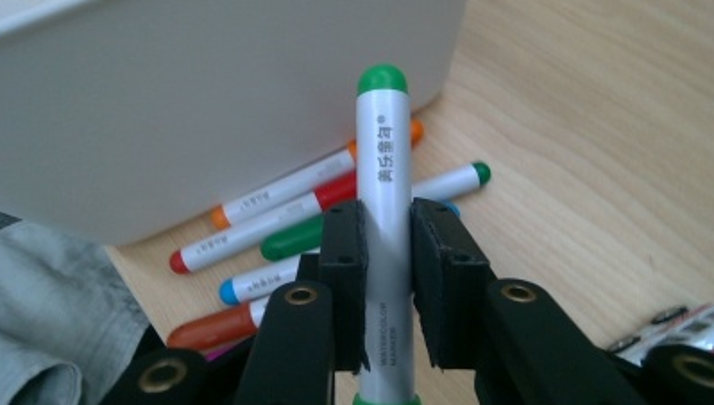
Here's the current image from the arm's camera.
What is the depth value of the surface at column 391, row 29?
a: 16.3cm b: 9.8cm c: 27.0cm
a
Between the surface at column 297, row 110 and the surface at column 138, row 9, which is nearer the lens?
a: the surface at column 297, row 110 b: the surface at column 138, row 9
b
Would you say the surface at column 473, row 54 lies more than 10cm from where the camera is?
a: No b: Yes
b
For this image, determine the depth of the surface at column 562, row 285.
a: 36.1cm b: 20.4cm
b
From the camera, how far is the surface at column 392, row 368?
a: 98.1cm b: 21.0cm c: 45.4cm d: 9.8cm
d
please estimate depth for the surface at column 507, row 244
a: 136.8cm b: 39.8cm c: 21.5cm d: 73.8cm
c
